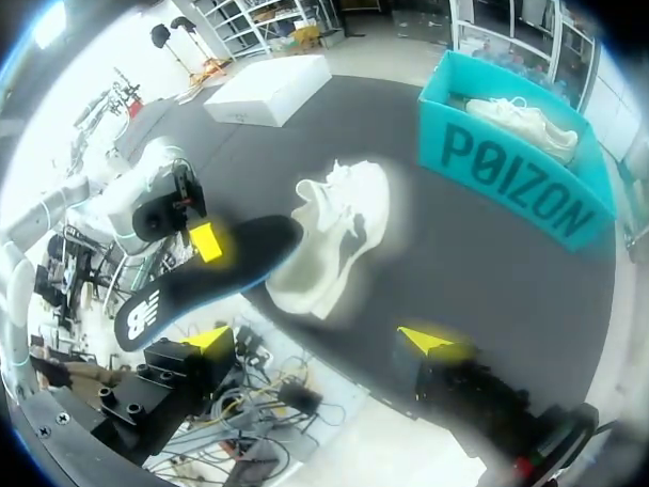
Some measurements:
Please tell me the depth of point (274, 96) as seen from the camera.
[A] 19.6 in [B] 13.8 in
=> A
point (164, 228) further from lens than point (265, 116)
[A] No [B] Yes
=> A
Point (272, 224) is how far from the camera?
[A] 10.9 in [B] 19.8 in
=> A
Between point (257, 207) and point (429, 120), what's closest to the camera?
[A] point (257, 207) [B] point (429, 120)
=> B
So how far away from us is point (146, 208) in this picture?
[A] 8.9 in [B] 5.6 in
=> A
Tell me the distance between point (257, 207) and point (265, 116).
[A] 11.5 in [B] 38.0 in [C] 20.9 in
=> A
